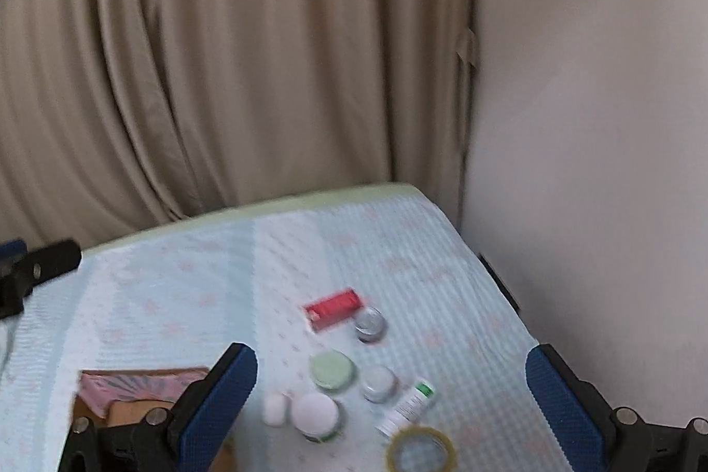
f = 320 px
From this photo, how wide is the pale green lid at (332, 369) (millimetres)?
71
Along the viewing direction, how far away is the pale green lid at (332, 369) (millimetres)?
477
